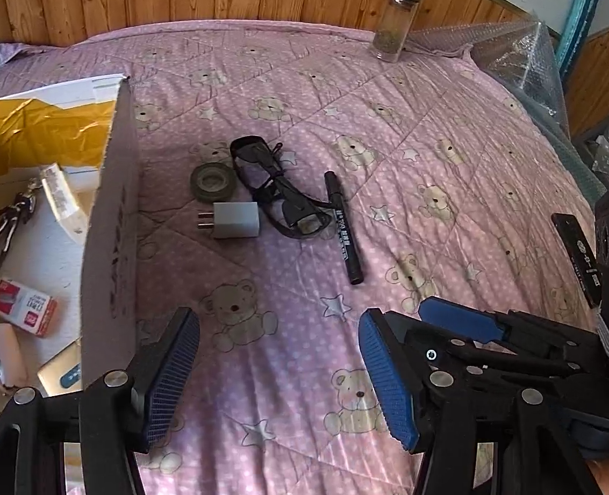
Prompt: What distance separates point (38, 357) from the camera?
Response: 20.4 cm

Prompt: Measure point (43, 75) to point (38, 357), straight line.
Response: 50.0 cm

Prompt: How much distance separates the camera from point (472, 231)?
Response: 37.8 cm

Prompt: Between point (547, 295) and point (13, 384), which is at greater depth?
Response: point (547, 295)

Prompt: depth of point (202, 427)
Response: 21.5 cm

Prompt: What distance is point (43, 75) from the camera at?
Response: 38.8 cm

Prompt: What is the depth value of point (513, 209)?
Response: 42.0 cm

